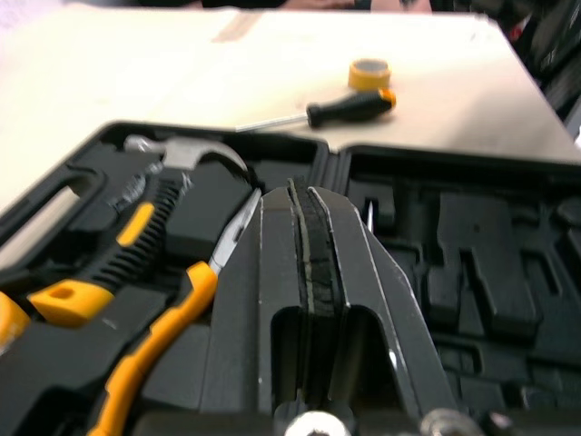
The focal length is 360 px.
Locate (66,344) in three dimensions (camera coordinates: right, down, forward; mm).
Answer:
(-96, 55, 151)

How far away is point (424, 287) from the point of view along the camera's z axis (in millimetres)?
181

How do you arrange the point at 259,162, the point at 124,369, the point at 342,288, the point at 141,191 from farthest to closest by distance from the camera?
the point at 259,162, the point at 141,191, the point at 124,369, the point at 342,288

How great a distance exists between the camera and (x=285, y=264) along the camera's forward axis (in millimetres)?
61

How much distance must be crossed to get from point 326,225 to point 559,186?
0.237m

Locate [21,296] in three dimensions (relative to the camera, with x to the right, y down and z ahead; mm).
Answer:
(-141, 42, 184)

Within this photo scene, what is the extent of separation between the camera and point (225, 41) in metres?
0.530

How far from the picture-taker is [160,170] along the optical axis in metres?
0.243

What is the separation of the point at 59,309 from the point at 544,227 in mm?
276

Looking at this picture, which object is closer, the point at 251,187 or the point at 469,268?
the point at 469,268

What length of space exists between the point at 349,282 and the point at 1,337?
0.600ft

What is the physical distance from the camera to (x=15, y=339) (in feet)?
0.521

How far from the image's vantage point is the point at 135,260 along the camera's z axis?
187mm

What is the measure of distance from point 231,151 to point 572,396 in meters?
0.235

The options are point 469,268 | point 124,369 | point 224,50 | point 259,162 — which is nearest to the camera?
point 124,369

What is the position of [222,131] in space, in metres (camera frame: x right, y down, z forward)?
(-0.052, -0.066, 0.273)

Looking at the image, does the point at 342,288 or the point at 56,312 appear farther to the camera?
the point at 56,312

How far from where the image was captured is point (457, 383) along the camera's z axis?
0.511ft

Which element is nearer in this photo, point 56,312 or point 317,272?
point 317,272

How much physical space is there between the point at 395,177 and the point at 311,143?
0.216ft

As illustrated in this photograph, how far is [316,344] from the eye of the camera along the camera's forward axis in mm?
60

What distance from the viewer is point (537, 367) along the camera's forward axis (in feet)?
0.536

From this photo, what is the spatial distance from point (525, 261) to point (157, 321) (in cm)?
20.5
